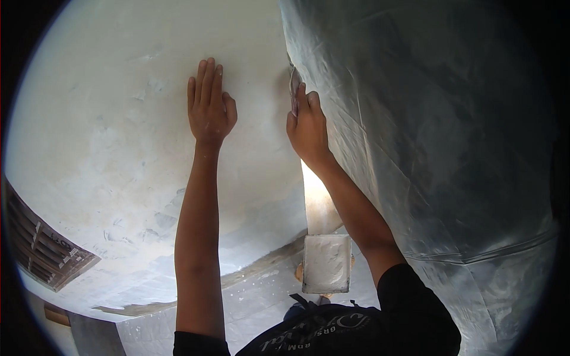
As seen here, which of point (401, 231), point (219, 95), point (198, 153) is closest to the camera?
point (219, 95)

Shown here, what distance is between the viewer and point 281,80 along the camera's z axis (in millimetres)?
343

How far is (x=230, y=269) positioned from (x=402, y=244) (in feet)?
3.25

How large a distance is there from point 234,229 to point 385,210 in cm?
54.6

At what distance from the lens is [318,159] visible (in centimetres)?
32.2

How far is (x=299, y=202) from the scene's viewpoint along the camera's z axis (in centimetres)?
76.3

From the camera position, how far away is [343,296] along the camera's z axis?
3.931 ft

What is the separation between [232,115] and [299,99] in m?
0.13

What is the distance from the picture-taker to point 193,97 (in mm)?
272

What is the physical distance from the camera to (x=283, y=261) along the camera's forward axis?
1444 millimetres

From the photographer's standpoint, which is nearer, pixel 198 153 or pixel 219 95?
pixel 219 95

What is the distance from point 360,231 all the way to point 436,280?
0.817 ft

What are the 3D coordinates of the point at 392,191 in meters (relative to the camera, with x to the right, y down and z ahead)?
(0.233, 0.020, 0.345)

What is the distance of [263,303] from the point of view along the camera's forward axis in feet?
4.09

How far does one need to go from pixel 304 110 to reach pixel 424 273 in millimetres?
477

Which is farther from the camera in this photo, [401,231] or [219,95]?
[401,231]

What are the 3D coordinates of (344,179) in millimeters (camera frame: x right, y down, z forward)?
(111, -6, 328)

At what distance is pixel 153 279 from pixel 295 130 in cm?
101.7

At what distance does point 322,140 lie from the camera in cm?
31.9

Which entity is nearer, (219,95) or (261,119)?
(219,95)

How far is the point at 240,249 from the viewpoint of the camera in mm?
865

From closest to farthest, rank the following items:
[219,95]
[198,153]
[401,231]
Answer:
1. [219,95]
2. [198,153]
3. [401,231]

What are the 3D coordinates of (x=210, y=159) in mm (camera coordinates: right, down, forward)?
(-139, -44, 319)
